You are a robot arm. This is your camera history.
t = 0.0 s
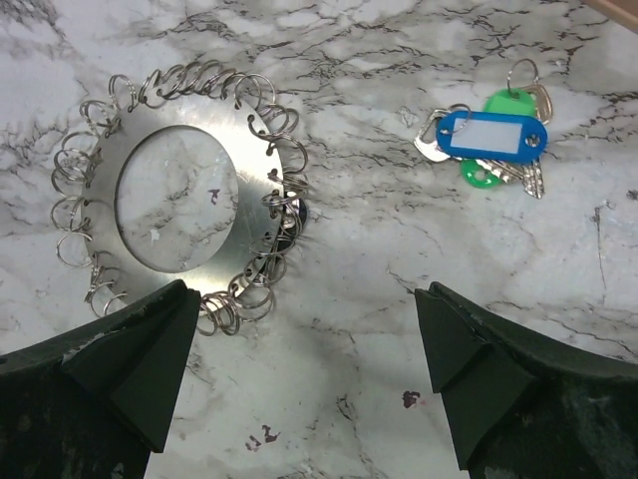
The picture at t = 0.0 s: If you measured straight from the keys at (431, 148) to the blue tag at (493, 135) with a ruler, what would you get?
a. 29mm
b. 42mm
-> a
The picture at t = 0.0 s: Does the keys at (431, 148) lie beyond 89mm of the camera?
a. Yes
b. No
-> a
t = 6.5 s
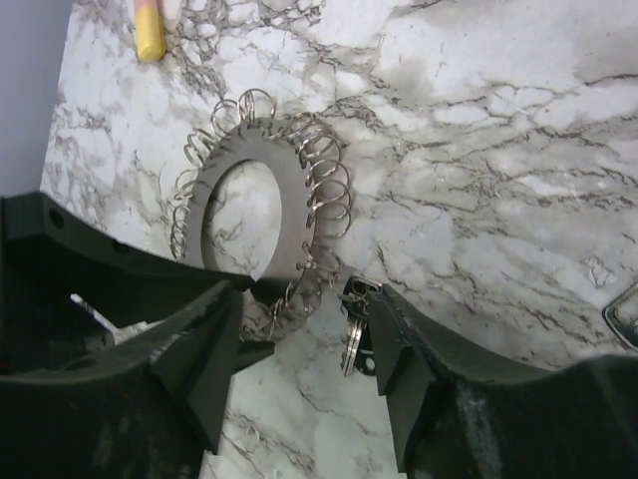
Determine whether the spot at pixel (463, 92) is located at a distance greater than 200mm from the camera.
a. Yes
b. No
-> b
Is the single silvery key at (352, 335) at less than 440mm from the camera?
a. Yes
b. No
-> a
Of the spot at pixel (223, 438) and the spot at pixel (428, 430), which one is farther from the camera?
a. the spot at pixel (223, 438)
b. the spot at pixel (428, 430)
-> a
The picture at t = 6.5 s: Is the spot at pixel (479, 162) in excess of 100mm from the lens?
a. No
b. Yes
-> b
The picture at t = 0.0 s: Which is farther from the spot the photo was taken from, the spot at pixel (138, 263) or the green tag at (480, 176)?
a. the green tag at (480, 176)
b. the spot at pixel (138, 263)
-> b
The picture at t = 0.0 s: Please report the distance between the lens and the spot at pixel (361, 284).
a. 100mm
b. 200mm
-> b
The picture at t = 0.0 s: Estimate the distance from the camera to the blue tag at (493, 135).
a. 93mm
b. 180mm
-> b
